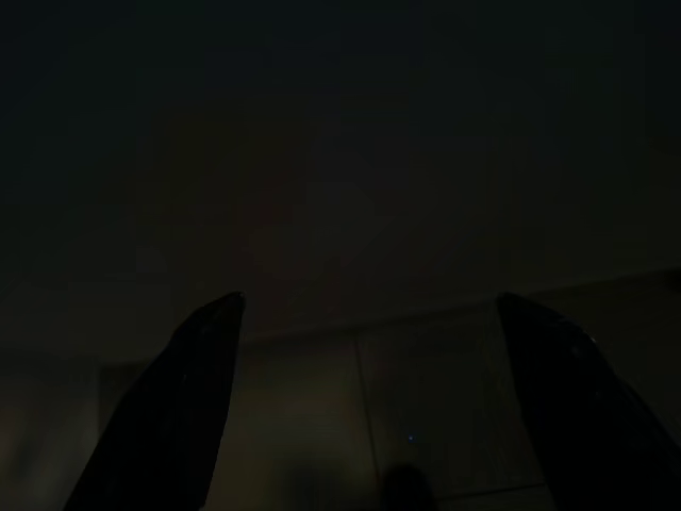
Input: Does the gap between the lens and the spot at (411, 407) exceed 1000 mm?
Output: No.
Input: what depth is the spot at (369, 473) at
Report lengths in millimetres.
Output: 634
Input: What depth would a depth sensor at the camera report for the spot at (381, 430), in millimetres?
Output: 647
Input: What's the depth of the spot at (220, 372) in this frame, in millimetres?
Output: 91
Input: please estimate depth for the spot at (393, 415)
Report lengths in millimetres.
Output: 653
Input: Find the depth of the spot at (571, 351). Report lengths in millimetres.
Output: 78
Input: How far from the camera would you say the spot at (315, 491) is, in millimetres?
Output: 626
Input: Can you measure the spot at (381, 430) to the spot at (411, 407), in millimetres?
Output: 58
